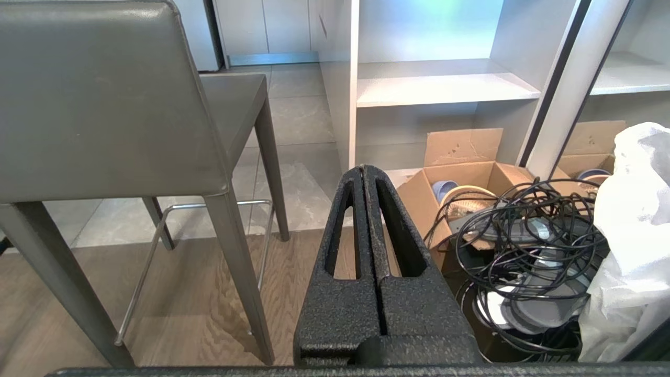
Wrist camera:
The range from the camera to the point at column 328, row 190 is 53.9 in.
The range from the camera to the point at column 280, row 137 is 67.5 in.
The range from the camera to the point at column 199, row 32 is 90.5 in.
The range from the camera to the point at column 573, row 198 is 30.4 in.
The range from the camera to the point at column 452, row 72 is 44.3 in.
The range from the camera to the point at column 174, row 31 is 14.7 in.
